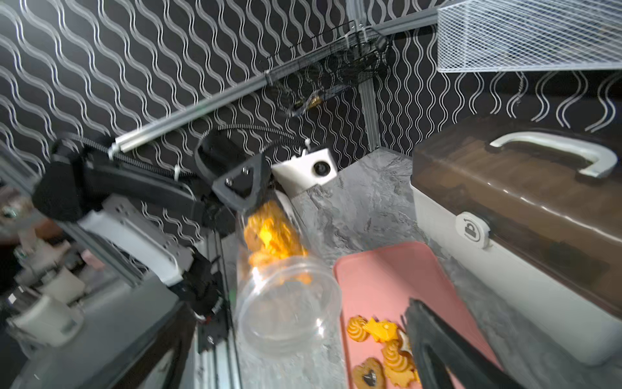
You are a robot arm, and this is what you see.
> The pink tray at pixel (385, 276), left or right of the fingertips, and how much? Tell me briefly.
Roughly 178 mm right.
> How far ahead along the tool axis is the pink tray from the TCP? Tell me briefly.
281 mm more.
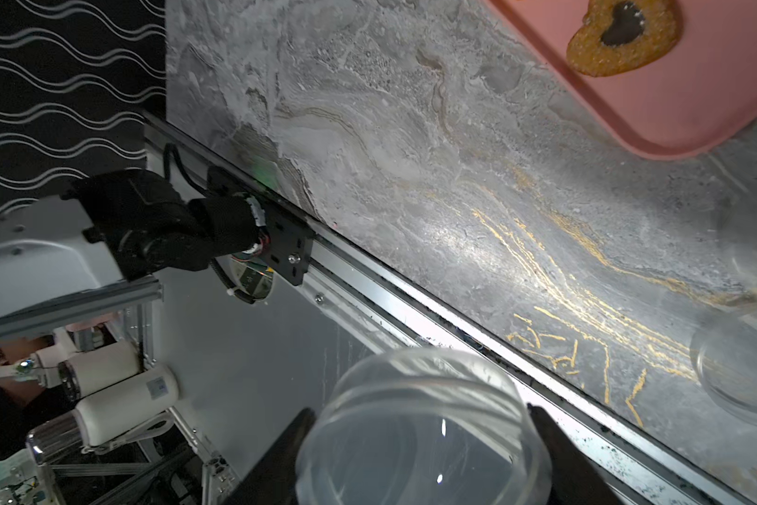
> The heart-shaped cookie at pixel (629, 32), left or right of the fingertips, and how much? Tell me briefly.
Roughly 111 mm right.
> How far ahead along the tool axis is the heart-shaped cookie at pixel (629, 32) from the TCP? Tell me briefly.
141 mm more.
